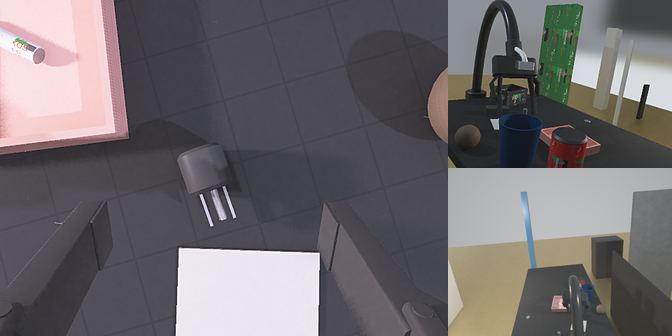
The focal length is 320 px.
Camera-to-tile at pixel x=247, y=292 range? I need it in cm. 18.9 centimetres
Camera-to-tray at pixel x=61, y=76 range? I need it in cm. 19.5 centimetres
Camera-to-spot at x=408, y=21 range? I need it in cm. 19.7 centimetres
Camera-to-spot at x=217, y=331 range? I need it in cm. 18.9 centimetres
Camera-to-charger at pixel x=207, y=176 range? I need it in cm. 16.0 centimetres
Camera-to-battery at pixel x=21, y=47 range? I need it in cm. 18.5 centimetres
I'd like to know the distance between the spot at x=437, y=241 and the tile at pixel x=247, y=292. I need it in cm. 11.8 centimetres
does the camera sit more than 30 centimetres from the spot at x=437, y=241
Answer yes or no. no
